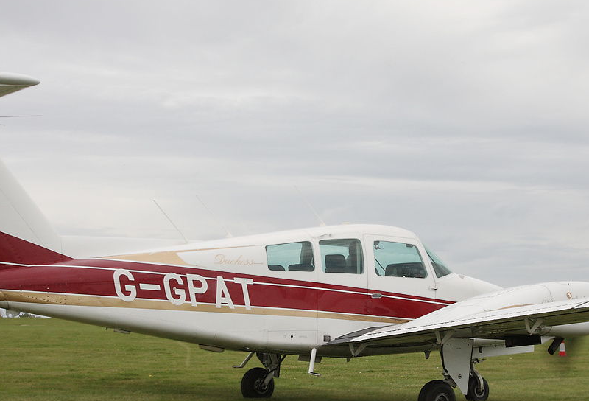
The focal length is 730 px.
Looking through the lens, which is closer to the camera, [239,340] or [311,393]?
[239,340]

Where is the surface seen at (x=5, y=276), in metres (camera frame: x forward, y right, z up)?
(10.49, -4.08, -1.08)

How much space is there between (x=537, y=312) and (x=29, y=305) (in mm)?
7040

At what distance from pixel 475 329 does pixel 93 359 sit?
13.8 m

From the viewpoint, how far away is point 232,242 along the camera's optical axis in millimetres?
11965

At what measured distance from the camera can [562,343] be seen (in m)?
11.6

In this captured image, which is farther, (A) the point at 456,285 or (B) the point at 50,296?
(A) the point at 456,285

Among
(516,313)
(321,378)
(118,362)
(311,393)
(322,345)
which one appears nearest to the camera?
(516,313)

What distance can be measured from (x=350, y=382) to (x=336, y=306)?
188 inches

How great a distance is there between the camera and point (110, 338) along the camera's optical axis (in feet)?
109

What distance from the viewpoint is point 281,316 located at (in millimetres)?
11648

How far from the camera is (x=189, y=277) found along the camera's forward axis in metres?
11.3

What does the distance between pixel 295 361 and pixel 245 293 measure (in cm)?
1101

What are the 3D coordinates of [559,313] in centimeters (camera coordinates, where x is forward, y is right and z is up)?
(960, 356, -152)

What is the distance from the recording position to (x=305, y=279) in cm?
1188

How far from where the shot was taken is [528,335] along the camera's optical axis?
38.1 ft

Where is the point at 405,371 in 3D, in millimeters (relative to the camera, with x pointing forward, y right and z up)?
(18777, 2904, -4470)

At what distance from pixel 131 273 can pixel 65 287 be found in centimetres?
96

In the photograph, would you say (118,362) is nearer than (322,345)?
No

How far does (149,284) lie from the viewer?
11.0 m

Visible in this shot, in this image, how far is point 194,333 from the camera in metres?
11.2

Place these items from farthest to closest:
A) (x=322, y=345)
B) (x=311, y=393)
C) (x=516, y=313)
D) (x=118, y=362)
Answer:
1. (x=118, y=362)
2. (x=311, y=393)
3. (x=322, y=345)
4. (x=516, y=313)

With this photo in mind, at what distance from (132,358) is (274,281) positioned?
11.7 metres
